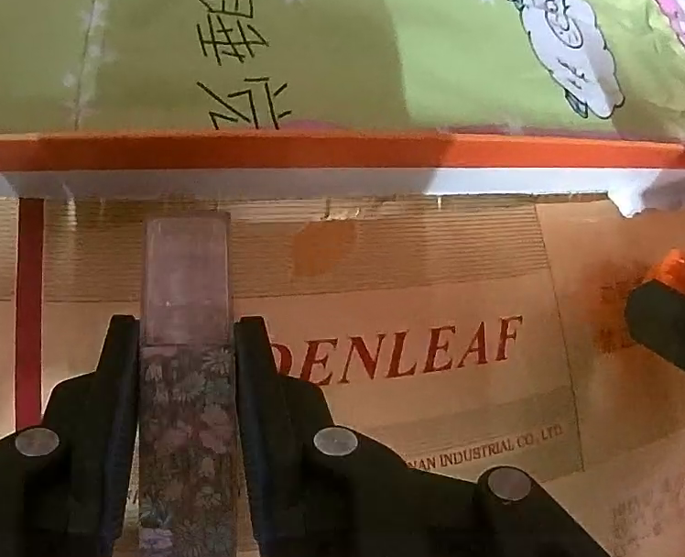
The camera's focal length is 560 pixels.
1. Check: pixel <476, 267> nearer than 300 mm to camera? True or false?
True.
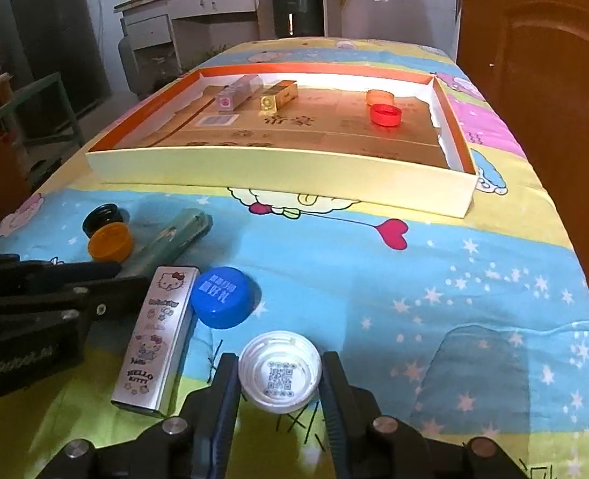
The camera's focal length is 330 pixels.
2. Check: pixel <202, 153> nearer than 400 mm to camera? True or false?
True.
